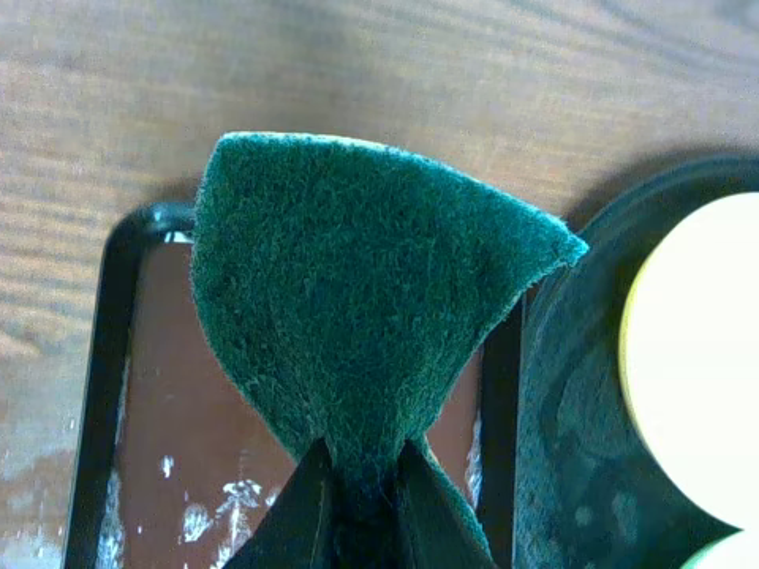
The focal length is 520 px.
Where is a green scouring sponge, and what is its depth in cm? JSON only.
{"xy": [359, 301], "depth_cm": 8.9}
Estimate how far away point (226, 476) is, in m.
0.24
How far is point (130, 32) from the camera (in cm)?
26.2
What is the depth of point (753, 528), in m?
0.28
